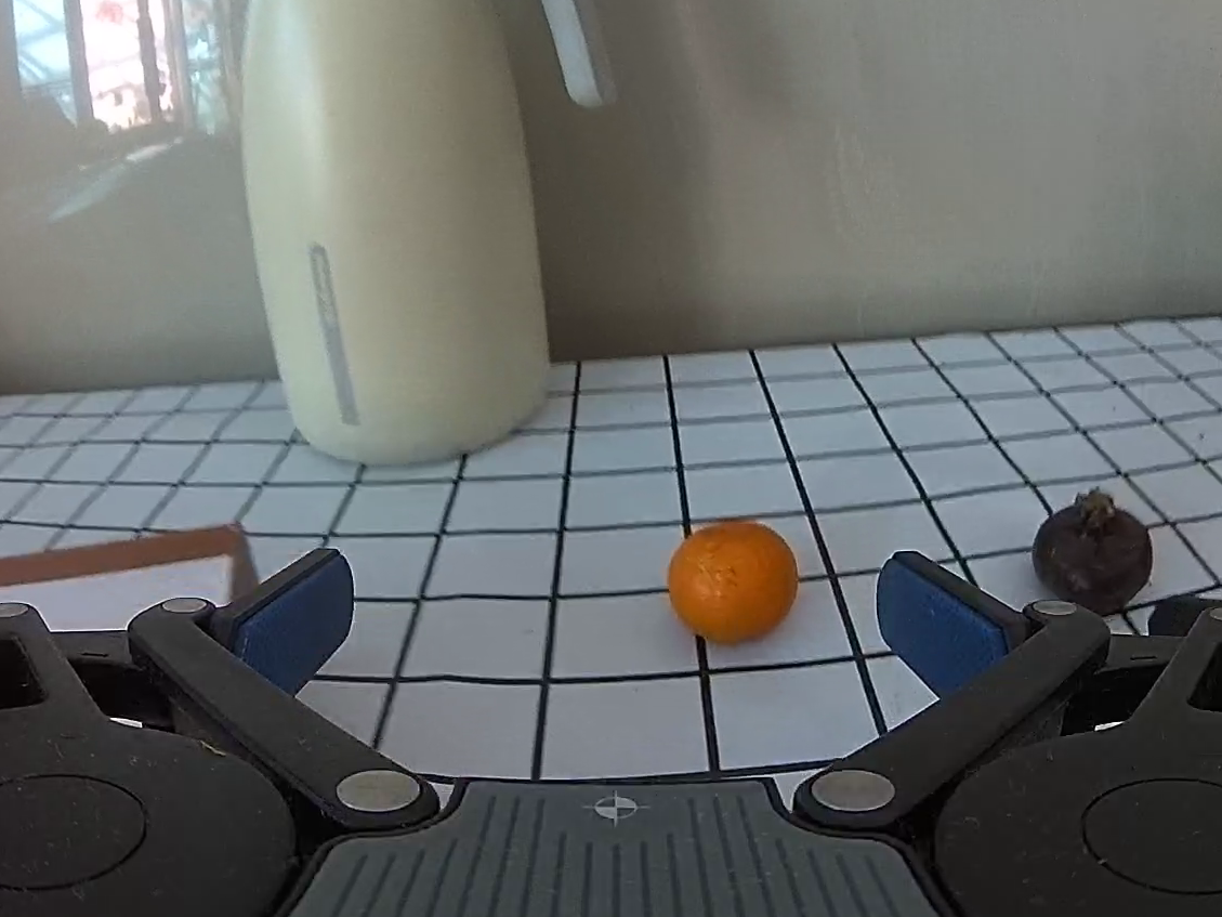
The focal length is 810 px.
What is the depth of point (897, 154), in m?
0.440
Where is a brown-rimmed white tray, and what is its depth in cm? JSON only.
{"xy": [1, 574], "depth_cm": 20.9}
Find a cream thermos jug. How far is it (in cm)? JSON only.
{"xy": [391, 179], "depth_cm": 31.1}
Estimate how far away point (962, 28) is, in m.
0.410
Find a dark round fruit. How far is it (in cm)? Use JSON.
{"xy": [1091, 565], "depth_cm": 22.0}
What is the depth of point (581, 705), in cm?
22.1
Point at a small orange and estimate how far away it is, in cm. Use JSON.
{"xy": [732, 581], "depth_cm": 22.8}
